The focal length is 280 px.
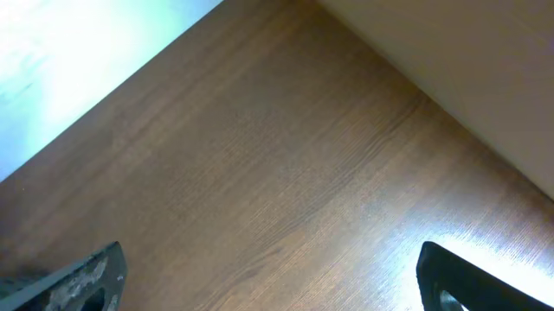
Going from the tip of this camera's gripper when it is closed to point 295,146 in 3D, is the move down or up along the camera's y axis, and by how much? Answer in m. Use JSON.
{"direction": "up", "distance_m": 0.049}

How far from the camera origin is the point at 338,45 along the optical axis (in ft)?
1.748

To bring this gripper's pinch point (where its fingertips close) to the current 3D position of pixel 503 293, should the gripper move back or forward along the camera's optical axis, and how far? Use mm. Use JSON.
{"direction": "back", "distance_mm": 32}

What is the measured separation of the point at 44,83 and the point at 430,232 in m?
0.644

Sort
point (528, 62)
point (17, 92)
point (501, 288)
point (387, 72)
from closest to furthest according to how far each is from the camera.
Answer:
1. point (501, 288)
2. point (528, 62)
3. point (17, 92)
4. point (387, 72)

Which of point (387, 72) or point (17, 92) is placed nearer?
point (17, 92)

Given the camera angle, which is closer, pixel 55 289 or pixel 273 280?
pixel 55 289

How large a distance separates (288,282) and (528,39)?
0.442m

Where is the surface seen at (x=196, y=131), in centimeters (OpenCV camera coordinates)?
(-14.0, -4.1, 50.2)

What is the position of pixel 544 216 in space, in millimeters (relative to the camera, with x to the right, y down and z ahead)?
(438, 101, 452)

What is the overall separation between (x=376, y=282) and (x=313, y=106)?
1.010 feet

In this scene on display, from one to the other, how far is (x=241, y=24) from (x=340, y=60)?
205 millimetres

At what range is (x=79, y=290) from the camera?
0.072 meters

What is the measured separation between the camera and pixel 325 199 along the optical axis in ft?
1.534

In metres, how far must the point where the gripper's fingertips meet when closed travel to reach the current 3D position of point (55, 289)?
0.059

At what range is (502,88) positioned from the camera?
381 millimetres

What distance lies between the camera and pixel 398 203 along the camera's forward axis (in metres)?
0.464

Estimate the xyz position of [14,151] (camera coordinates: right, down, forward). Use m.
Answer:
(-0.438, -0.005, 0.469)

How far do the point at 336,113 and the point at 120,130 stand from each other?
39.0cm

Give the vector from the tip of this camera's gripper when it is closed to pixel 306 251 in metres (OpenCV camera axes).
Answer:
(0.052, 0.121, 0.355)

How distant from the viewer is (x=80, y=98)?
0.486 metres

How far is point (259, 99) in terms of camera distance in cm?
51.2

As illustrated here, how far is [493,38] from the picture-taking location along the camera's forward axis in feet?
1.120

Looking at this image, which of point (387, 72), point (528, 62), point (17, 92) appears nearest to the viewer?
point (528, 62)

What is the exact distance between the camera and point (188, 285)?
44.4cm

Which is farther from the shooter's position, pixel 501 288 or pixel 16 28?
pixel 16 28

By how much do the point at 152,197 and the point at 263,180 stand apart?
0.191 meters
